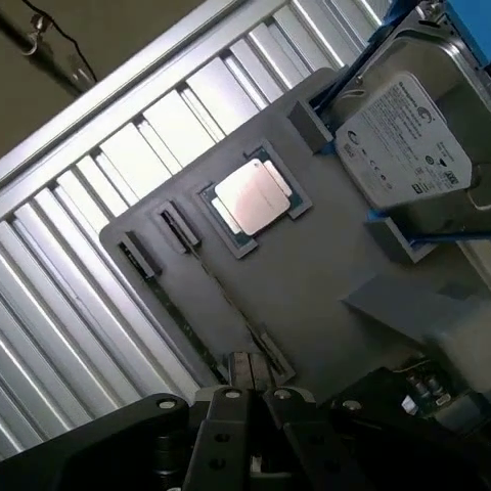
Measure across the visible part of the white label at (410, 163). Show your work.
Real span ≈ 5.9 cm
Endpoints: (368, 103), (433, 197)
Span in the image = √((433 − 368)² + (197 − 103)²) = 114 px
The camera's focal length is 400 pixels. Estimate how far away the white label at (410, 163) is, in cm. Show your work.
Depth = focal length × real span / span in the image = 400 × 5.9 / 114 = 20.7 cm
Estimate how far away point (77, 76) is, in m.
0.56
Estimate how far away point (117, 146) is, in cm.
29.6
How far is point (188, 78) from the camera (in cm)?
29.5
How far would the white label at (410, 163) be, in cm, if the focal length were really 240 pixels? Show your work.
Depth = focal length × real span / span in the image = 240 × 5.9 / 114 = 12.4 cm
